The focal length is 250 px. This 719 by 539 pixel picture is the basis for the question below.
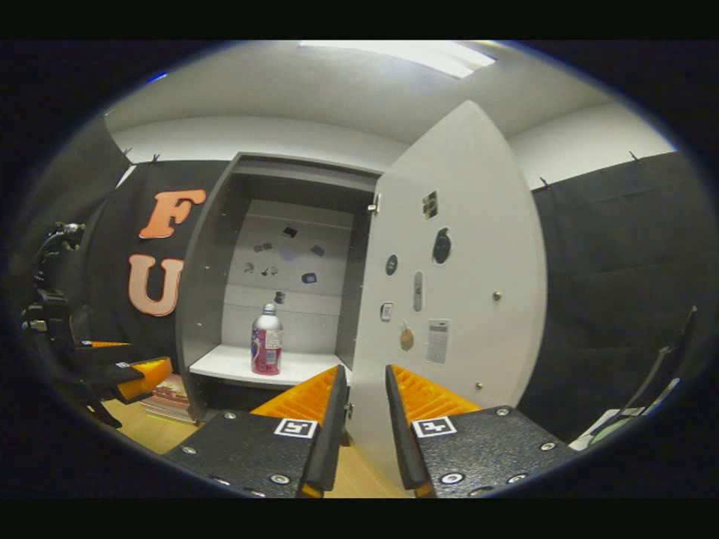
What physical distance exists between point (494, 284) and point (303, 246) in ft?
2.174

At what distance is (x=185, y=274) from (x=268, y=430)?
16.88 inches

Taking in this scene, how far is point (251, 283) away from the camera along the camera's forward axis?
68.2 centimetres

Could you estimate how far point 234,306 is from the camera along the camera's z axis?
0.656 meters

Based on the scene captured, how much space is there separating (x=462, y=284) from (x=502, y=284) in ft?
0.153

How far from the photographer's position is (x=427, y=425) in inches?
2.52

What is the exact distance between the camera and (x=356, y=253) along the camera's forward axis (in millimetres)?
656

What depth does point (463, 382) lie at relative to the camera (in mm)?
158

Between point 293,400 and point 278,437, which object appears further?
point 293,400

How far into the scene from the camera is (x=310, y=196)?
0.668m

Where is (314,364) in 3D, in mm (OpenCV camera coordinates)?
(-120, 283, 574)

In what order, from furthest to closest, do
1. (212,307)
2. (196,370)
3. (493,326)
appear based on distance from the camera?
(212,307) > (196,370) > (493,326)

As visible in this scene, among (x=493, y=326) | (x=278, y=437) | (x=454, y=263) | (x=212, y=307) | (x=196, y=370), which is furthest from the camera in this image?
(x=212, y=307)

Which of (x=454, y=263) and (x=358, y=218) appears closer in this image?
(x=454, y=263)

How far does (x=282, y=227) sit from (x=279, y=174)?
0.246 meters

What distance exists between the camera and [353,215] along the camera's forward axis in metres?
0.808

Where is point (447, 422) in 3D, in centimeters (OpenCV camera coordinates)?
(3.1, 6.1, 6.4)

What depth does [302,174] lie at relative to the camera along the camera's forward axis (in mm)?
549

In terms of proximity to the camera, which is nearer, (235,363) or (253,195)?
(235,363)

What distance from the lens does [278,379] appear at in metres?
0.437

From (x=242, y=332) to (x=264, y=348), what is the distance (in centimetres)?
26.9

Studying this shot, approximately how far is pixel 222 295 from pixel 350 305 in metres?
0.387

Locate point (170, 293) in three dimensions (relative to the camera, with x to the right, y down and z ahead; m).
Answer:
(-0.788, 0.104, 0.762)
